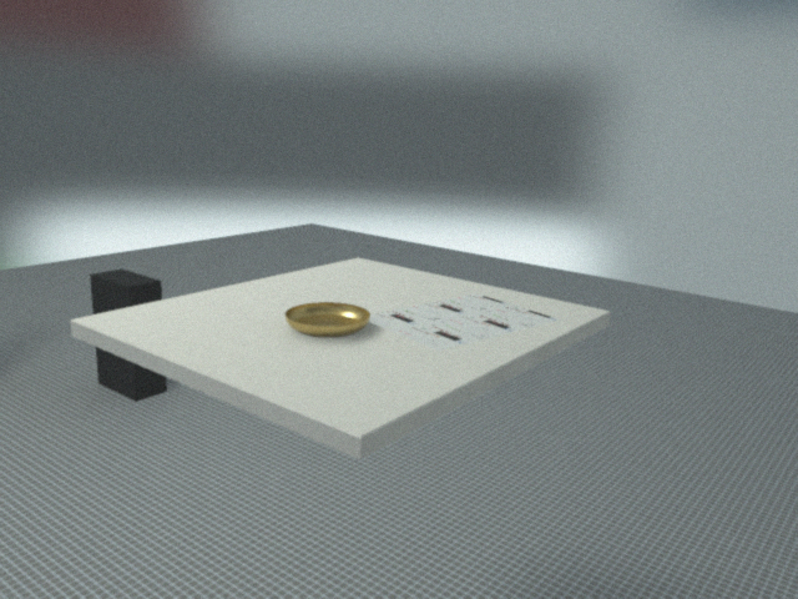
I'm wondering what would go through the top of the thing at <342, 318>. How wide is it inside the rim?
about 137 mm
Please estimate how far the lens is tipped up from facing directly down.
about 75°
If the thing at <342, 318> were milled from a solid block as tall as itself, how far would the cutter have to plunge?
about 19 mm
